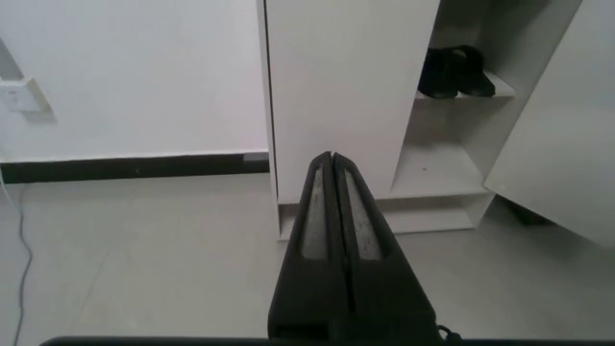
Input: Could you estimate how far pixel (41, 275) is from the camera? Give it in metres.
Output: That's 0.769 metres.
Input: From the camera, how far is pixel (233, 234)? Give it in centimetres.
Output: 86.8 centimetres.
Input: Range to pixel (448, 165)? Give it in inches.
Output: It's about 33.8 inches away.
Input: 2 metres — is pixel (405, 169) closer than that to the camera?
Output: Yes
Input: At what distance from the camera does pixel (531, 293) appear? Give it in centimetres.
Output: I'd say 76.7 centimetres.
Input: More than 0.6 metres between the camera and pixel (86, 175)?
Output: Yes
